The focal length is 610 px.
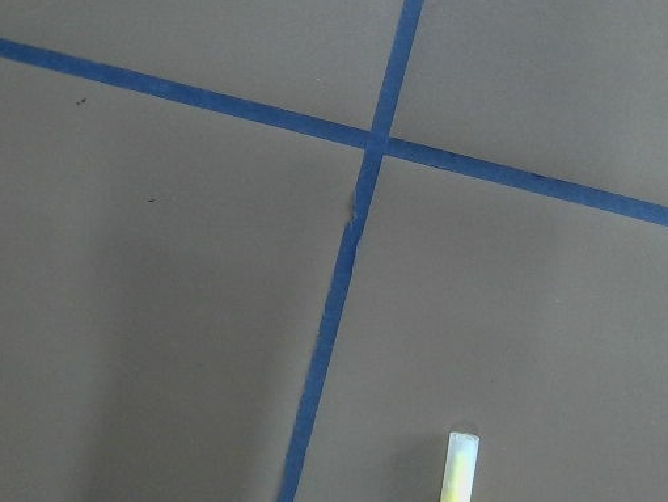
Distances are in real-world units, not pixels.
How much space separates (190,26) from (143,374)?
7.42 inches

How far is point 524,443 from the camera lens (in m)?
0.322

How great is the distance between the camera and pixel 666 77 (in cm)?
31.8

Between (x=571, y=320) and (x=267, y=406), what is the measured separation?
0.170m

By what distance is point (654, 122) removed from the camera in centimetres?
31.9

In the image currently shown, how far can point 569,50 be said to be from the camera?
320mm

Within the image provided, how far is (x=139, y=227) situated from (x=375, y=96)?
0.145 m

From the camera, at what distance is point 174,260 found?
1.081ft

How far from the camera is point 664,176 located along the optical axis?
1.045ft

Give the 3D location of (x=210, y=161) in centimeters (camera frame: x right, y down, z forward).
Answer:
(-6.6, -4.8, 32.9)

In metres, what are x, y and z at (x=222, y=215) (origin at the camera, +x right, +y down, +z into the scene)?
(-0.060, -0.019, 0.328)

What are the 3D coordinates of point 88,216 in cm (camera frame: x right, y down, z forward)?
(-13.2, -1.8, 33.1)

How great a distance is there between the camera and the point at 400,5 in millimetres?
324

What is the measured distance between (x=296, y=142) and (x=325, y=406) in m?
0.143

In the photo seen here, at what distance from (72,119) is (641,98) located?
306mm

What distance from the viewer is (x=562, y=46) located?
32.0 centimetres

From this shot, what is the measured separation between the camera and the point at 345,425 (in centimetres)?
32.6

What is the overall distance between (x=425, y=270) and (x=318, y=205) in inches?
2.64
